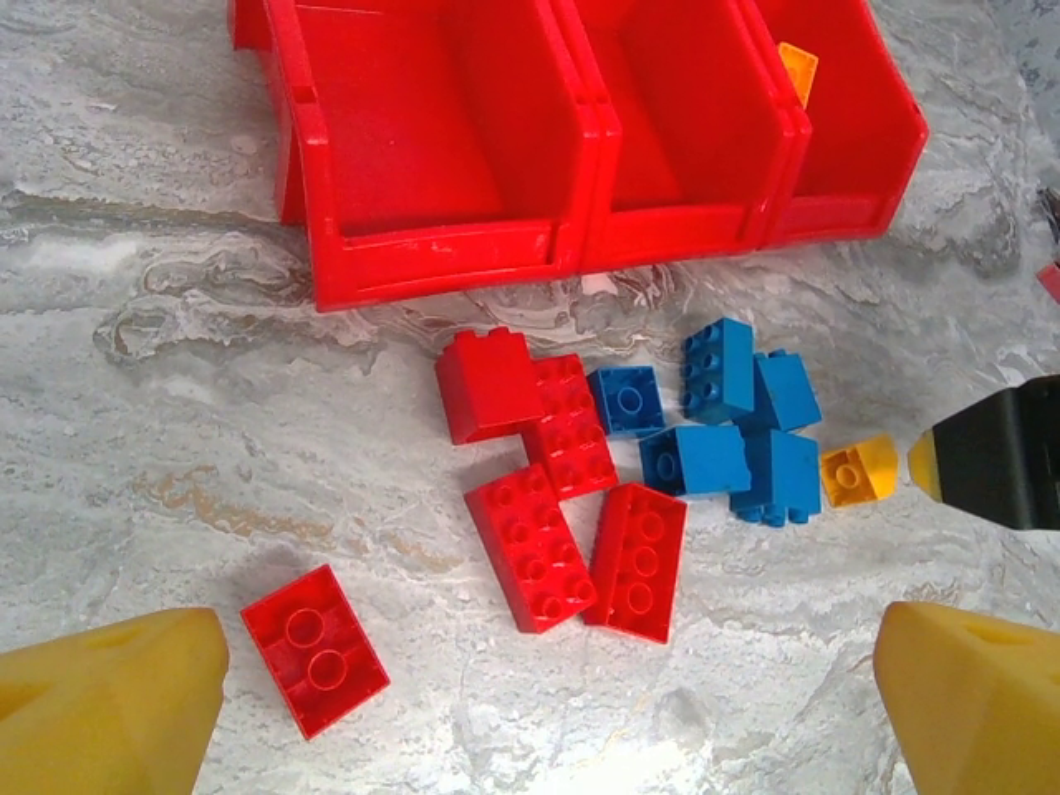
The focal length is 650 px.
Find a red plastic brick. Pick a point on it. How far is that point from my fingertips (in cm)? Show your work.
Where the fingertips would meet: at (546, 643), depth ≈ 9.3 cm
Red plastic brick: at (307, 633), depth ≈ 22.3 cm
Ahead = object depth − fingertip depth = 22.3 − 9.3 = 13.0 cm
Right of the fingertips ≈ -8.1 cm
Down from the fingertips ≈ 4.6 cm
Total distance = √(ahead² + right² + down²) = √(13.0² + (-8.1)² + 4.6²) = 16.0 cm
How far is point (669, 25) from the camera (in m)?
0.370
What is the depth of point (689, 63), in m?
0.364
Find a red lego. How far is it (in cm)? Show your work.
Pixel: (635, 563)
Opposite edges: (624, 631), (646, 487)
Size in pixels = √((646 − 624)² + (631 − 487)²) = 146 px
Real size ≈ 6.3 cm
Depth = focal length × real size ÷ size in pixels = 650 × 6.3 ÷ 146 = 28.0 cm
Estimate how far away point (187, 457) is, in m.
0.240
